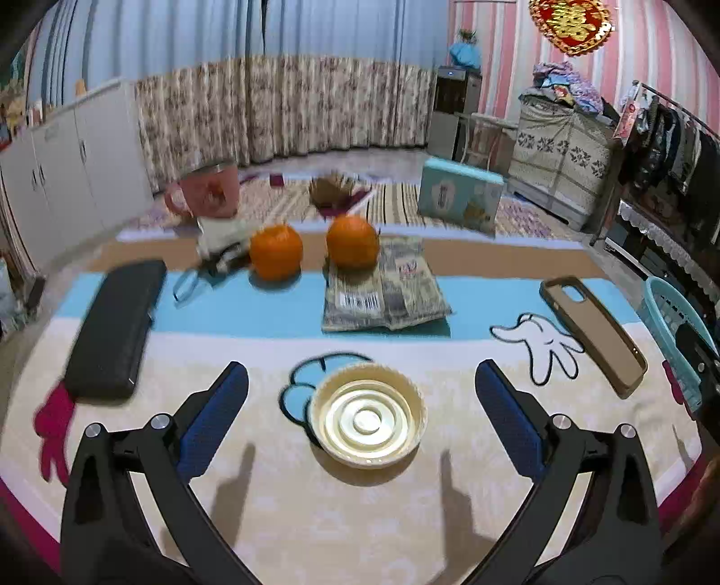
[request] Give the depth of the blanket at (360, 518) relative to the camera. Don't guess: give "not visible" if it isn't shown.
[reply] 0.10 metres
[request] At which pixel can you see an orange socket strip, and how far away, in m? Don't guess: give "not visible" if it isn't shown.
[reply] not visible
